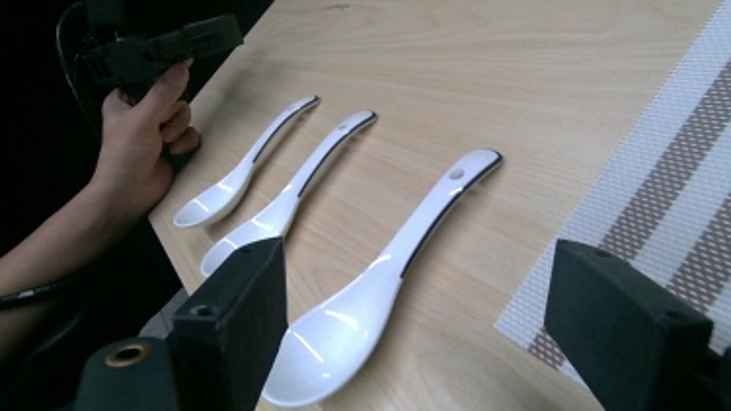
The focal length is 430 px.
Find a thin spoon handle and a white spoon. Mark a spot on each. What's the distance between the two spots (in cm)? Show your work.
Thin spoon handle: at (480, 160), depth ~ 17.9 cm
White spoon: at (328, 341), depth ~ 16.8 cm
Difference across the image ~ 9.7 cm
Depth difference = 17.9 - 16.8 = 1.1 cm
Distance = sqrt(difference across the image**2 + depth difference**2) = sqrt(9.7**2 + 1.1**2) = 9.8 cm
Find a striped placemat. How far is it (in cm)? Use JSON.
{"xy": [685, 207], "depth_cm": 12.8}
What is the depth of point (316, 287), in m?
0.207
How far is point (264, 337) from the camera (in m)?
0.084
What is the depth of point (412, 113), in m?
0.236
